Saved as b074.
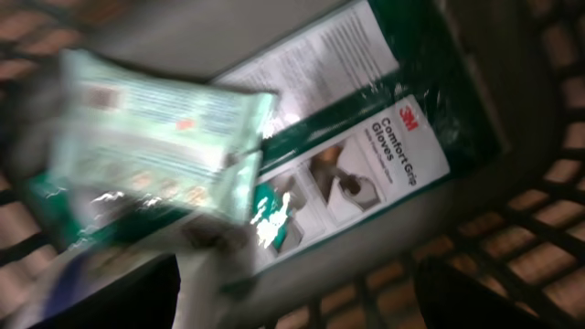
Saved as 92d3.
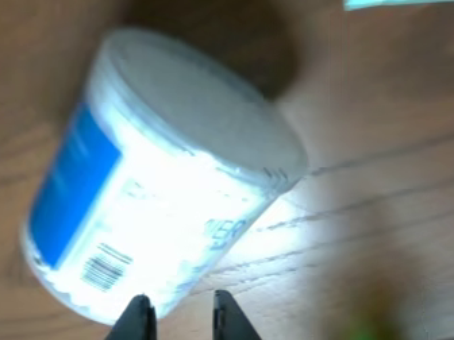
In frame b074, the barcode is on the left.
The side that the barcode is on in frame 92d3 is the left.
